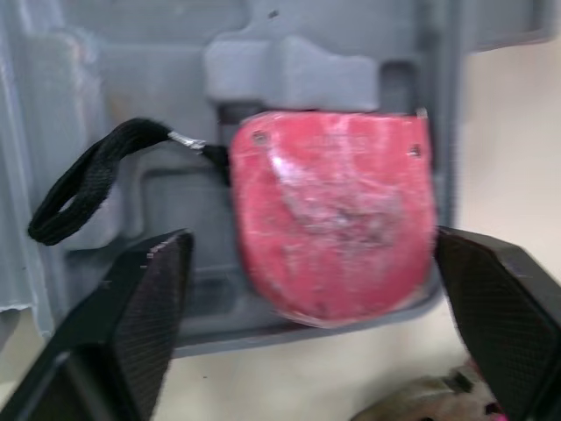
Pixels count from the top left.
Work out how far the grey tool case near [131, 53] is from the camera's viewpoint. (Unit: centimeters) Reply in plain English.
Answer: Looking through the camera, the grey tool case near [131, 53] is about 9 cm away.
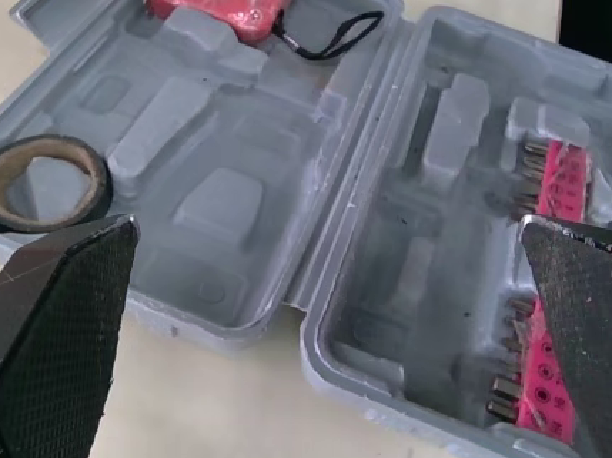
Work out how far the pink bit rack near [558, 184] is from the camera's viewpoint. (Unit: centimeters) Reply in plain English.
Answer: Looking through the camera, the pink bit rack near [558, 184] is about 23 cm away.
